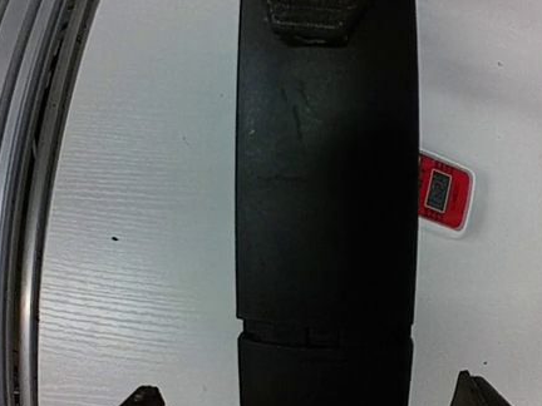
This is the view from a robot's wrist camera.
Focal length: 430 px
The estimated distance from the remote control at [324, 204] to point [486, 13] is 14 inches.
From point [133, 124] to the white remote at [443, 194] it is 8 inches.
From the viewpoint of this photo, the remote control at [324, 204] is 3 inches away.
In camera coordinates, the white remote at [443, 194] has a depth of 11 inches.
The estimated distance from point [439, 127] to point [195, 128] is 7 inches.
From the viewpoint of this photo, point [379, 118] is 3 inches away.
The scene depth at point [195, 128] is 11 inches.
